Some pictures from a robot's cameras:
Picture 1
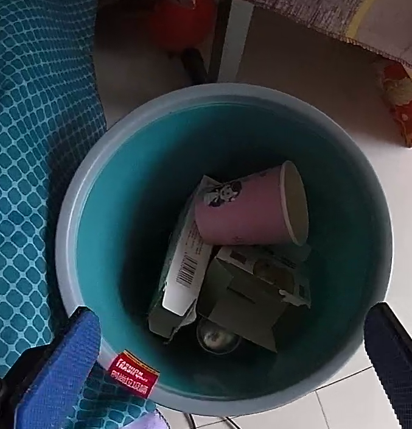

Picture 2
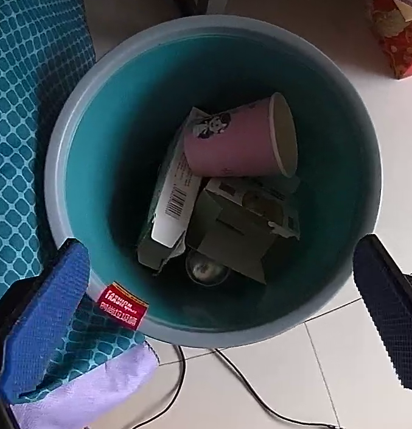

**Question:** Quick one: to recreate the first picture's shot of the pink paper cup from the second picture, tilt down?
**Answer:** no

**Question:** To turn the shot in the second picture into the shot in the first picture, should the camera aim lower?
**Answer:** no

